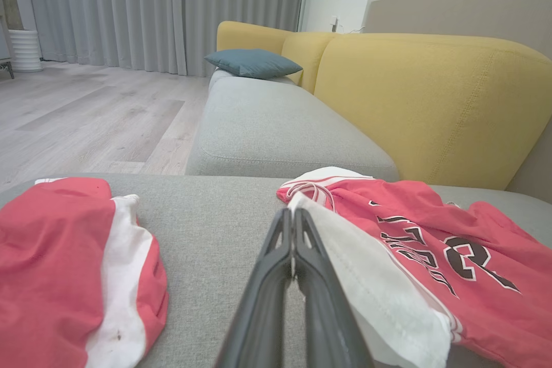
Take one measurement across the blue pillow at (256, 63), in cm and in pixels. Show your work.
Real size ≈ 55.7 cm
Edges: (211, 63), (296, 63)
Apparent size = 296 − 211 = 85 px
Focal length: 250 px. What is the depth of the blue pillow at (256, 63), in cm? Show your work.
Distance from the camera = focal length × real size / apparent size = 250 × 55.7 / 85 = 163.8 cm
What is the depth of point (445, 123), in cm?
61.1
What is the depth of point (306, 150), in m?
0.628
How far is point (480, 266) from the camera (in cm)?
26.7
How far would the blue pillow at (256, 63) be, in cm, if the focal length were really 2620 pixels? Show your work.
Distance from the camera = focal length × real size / apparent size = 2620 × 55.7 / 85 = 1716.9 cm
